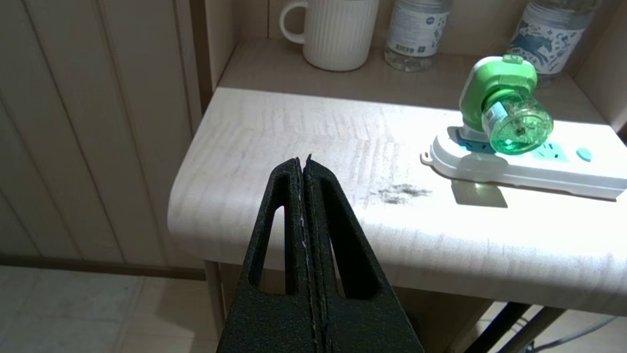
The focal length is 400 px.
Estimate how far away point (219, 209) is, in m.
0.358
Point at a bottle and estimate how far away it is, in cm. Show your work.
Pixel: (422, 32)
Edges: (394, 5), (447, 19)
Apparent span = √((447 − 394)² + (19 − 5)²) = 55 px
Real span ≈ 6.5 cm
Depth = focal length × real span / apparent span = 400 × 6.5 / 55 = 47.3 cm
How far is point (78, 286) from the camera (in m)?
1.202
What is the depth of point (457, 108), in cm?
46.4
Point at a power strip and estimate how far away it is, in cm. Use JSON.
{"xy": [569, 167], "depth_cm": 35.0}
